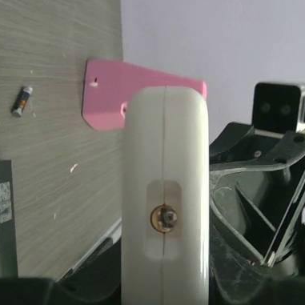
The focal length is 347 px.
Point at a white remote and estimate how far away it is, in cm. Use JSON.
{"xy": [166, 186], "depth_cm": 7.6}
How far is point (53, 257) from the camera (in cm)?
48.3
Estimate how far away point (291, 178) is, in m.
0.23
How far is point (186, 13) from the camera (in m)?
0.76
